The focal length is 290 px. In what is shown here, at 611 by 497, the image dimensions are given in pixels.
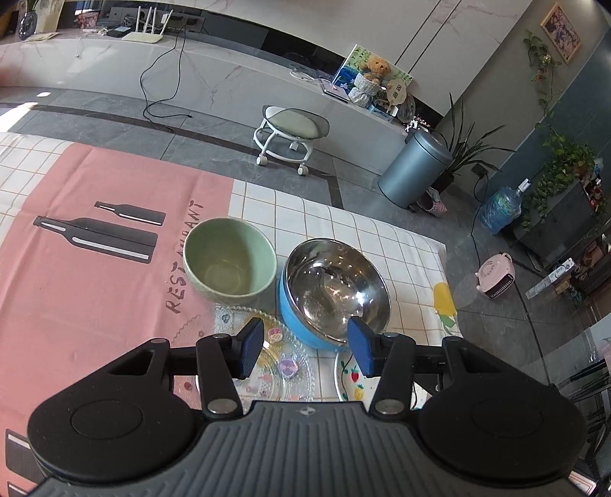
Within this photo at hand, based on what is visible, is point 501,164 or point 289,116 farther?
point 501,164

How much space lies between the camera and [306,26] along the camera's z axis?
1.121 metres

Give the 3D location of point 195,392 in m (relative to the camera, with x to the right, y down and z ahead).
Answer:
(-0.104, 0.128, 0.230)

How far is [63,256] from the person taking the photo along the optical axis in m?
0.232

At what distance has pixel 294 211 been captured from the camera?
44.4 centimetres

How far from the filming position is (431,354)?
8.8 cm

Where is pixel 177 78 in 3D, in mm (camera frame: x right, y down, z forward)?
(-619, -844, 1072)

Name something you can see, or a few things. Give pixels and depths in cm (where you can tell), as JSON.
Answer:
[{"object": "white fruit-painted plate", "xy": [353, 379], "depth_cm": 30.9}, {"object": "pink bottle-printed panel", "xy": [96, 268], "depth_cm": 24.8}, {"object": "clear glass plate", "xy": [279, 363]}, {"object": "pale green bowl", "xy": [229, 260], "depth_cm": 32.5}]

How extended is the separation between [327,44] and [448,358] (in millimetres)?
1609

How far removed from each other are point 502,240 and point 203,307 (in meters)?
2.632

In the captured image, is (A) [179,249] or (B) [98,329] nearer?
(B) [98,329]

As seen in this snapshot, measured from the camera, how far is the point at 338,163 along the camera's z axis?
147.8 cm

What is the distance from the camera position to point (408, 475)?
1.50 inches

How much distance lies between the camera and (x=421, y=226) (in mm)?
1480

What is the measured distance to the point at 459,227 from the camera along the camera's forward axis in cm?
176.0

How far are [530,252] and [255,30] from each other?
10.265ft

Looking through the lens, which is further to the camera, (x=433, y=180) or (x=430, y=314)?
(x=433, y=180)

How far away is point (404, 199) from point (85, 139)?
1579 millimetres
